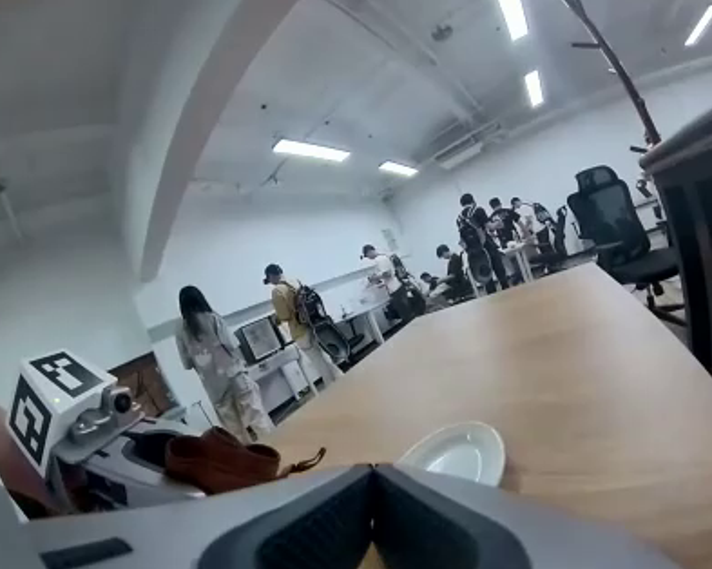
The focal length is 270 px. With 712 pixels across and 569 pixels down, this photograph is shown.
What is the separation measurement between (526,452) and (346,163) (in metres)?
4.756

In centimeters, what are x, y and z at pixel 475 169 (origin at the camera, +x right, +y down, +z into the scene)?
(218.1, -221.4, 482.5)

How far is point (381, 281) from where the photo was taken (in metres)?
4.224

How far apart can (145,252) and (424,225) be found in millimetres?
4778

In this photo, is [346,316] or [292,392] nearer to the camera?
[292,392]

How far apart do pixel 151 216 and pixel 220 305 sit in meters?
1.495

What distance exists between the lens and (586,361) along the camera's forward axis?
0.290 m

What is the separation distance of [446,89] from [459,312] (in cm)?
400.4

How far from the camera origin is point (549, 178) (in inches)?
159.05

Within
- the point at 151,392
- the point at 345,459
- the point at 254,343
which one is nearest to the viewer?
the point at 345,459

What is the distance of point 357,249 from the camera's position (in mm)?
4753

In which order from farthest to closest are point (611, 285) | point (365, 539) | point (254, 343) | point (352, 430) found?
point (254, 343) > point (611, 285) > point (352, 430) > point (365, 539)

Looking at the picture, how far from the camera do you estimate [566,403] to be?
0.782ft

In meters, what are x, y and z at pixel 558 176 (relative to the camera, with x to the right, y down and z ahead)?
(3.344, -1.960, 3.937)

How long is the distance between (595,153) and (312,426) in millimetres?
5553

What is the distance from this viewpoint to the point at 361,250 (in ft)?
15.696

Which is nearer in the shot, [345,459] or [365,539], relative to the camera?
[365,539]

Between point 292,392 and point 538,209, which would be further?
point 538,209

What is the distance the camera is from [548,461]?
0.588 feet

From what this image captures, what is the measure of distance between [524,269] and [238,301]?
3.656m

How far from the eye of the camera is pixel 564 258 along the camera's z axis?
3.459 m

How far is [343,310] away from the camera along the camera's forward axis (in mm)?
4134

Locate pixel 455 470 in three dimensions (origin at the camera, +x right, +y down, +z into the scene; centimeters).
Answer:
(10.0, 18.3, 22.2)
